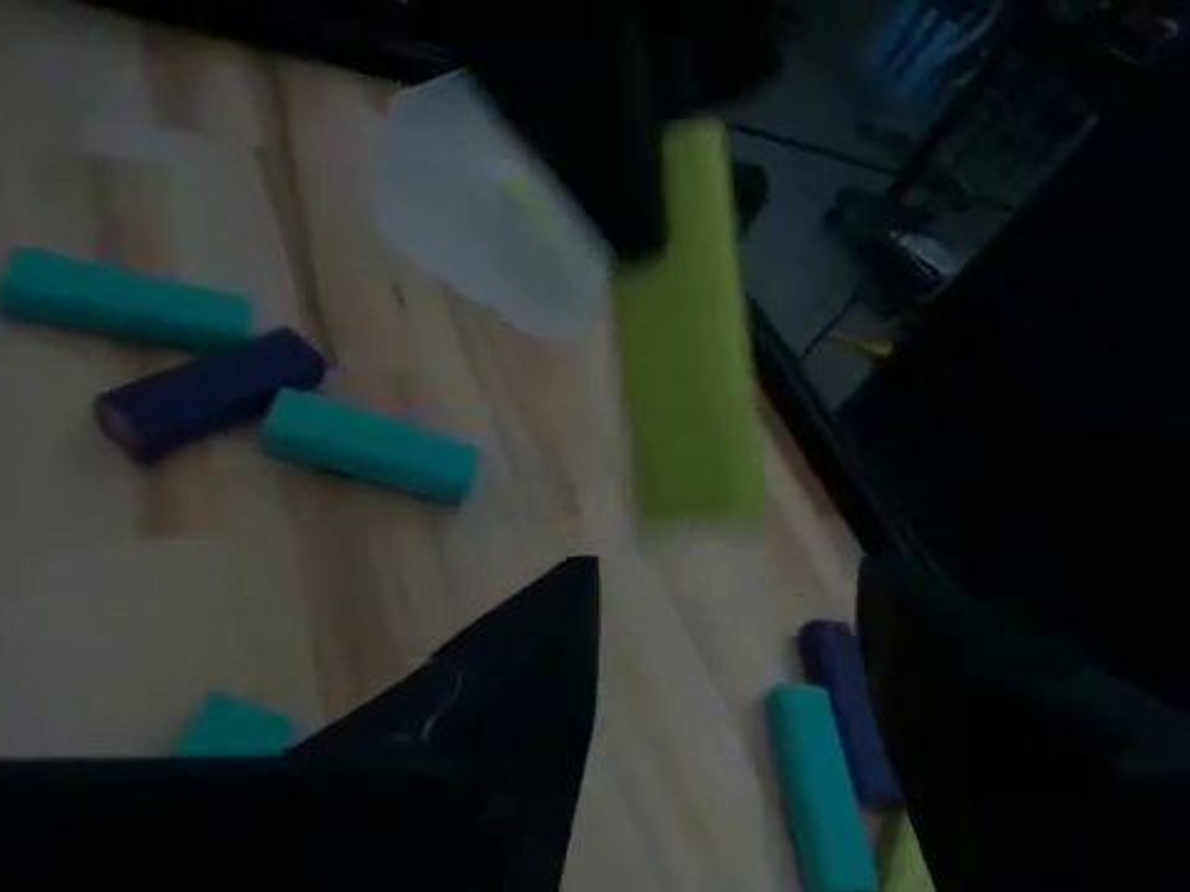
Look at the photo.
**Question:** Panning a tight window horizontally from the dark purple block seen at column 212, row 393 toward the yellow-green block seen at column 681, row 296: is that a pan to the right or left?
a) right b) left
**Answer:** a) right

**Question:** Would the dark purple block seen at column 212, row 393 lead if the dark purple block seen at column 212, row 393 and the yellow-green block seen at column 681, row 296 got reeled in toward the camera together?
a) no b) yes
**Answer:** a) no

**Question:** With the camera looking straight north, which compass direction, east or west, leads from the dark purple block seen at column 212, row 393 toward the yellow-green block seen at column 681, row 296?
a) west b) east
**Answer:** b) east

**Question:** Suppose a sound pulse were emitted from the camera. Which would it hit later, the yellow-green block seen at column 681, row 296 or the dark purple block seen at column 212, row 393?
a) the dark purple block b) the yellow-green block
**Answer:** a) the dark purple block

